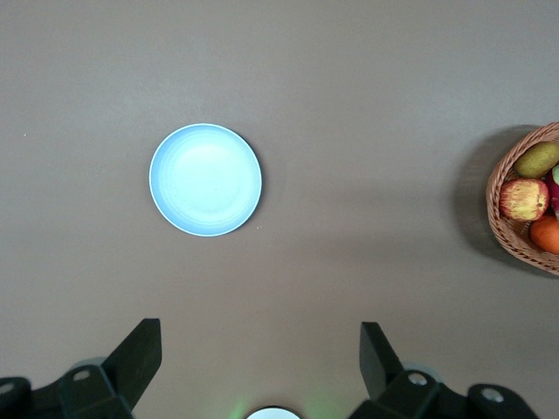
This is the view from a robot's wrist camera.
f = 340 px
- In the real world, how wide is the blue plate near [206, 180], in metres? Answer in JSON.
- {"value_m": 0.199}
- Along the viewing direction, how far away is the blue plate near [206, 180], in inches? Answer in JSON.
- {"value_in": 24.0}
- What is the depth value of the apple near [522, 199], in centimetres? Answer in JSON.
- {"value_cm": 53.4}
